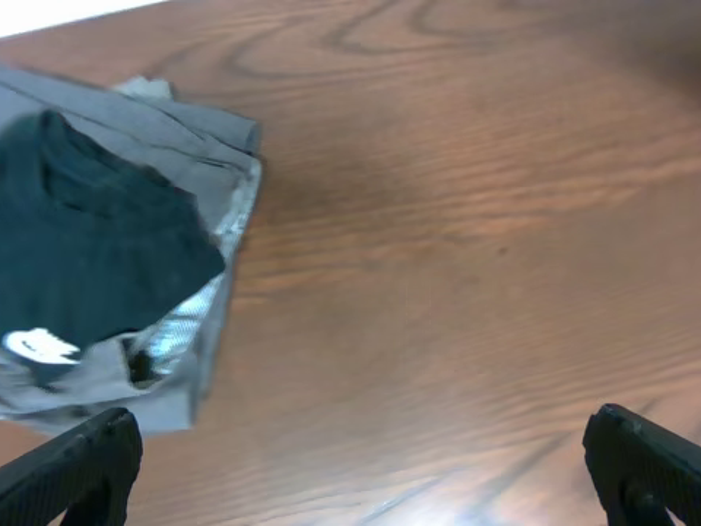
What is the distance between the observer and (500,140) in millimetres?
463

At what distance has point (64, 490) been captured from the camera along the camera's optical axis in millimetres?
74

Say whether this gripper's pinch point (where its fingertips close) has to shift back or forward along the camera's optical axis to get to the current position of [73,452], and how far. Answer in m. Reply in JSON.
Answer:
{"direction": "back", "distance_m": 0.019}

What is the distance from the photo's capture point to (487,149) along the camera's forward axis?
0.461 metres

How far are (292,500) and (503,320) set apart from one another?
0.229m

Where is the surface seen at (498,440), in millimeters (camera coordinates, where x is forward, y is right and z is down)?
(386, 122, 146)

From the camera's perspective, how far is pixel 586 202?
1.455 ft

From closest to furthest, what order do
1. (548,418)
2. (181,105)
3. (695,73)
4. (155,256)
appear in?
1. (155,256)
2. (548,418)
3. (181,105)
4. (695,73)

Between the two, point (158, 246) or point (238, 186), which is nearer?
point (158, 246)

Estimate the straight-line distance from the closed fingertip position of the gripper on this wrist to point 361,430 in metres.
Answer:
0.312

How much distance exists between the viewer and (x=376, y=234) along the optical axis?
0.438m

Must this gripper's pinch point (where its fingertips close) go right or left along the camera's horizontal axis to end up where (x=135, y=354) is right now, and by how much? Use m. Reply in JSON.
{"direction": "left", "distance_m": 0.147}

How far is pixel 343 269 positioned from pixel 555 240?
0.198 m

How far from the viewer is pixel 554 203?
1.455 ft

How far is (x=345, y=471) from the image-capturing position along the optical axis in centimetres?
38.1

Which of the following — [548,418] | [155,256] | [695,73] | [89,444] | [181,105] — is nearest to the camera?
[89,444]

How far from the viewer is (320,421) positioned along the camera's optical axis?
15.44 inches

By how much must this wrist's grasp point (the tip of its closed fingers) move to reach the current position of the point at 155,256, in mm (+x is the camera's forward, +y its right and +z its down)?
(240, -138, -38)

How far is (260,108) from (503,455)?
1.277 ft

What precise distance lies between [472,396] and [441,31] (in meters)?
0.374

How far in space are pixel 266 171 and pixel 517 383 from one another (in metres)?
0.298

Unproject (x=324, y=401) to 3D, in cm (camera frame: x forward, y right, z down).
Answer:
(39.7, -2.1, 11.5)

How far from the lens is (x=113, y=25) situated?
0.507 metres

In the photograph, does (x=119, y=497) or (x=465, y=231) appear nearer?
(x=119, y=497)

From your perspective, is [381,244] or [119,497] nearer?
[119,497]

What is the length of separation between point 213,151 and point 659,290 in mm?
415

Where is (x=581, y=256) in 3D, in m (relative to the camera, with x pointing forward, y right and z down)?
(0.429, 0.213, -0.006)
